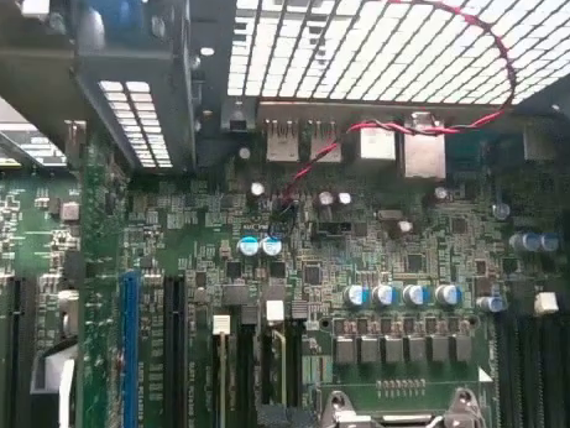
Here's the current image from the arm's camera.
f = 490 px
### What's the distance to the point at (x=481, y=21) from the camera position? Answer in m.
I'd say 0.123 metres.

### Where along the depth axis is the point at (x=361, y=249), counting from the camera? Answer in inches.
Depth: 8.5 inches.

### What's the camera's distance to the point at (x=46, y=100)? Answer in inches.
That's 4.8 inches.

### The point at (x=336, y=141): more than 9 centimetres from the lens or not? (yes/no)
yes

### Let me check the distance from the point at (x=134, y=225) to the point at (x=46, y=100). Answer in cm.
About 8.8 centimetres, straight-line.

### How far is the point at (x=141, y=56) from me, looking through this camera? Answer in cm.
10.4 centimetres.

